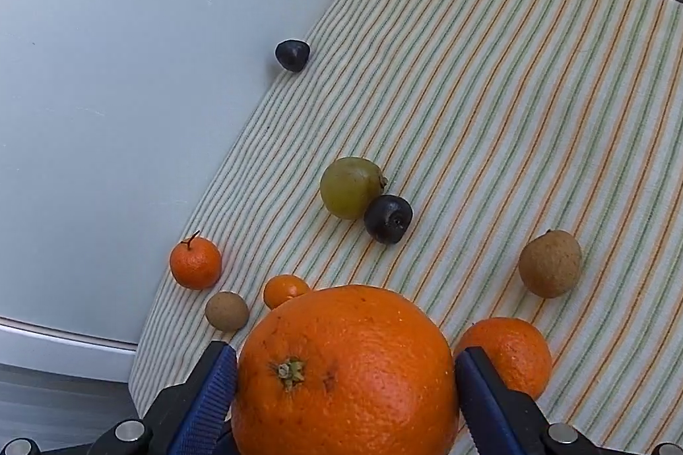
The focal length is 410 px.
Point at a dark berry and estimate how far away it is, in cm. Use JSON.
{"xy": [388, 216], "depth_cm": 19.0}
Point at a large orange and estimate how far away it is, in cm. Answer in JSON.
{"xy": [344, 409], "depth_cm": 9.2}
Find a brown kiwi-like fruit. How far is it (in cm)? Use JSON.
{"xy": [549, 264], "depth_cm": 13.6}
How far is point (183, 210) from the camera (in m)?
0.324
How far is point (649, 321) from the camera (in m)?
0.122
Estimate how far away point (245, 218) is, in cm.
27.3
